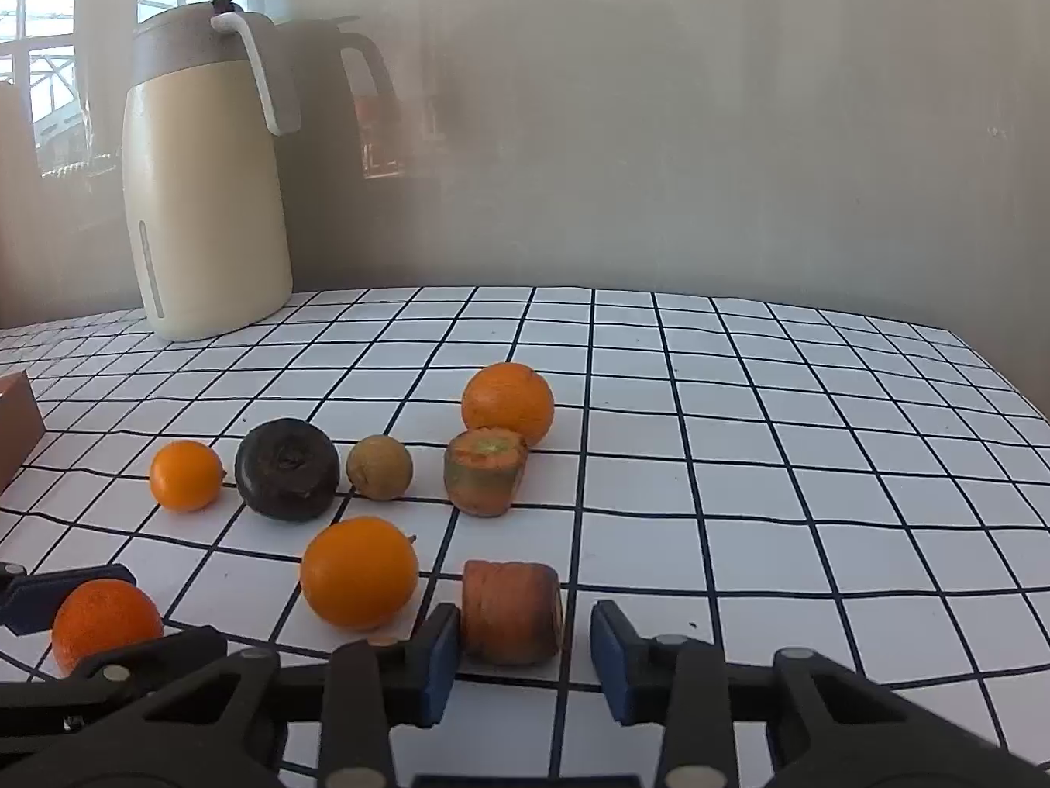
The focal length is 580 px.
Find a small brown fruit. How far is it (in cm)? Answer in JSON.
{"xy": [380, 463], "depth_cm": 21.7}
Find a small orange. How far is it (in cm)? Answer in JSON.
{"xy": [186, 470], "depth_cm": 21.3}
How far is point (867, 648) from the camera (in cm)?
16.1
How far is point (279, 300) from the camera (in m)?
0.426
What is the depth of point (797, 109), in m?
0.360
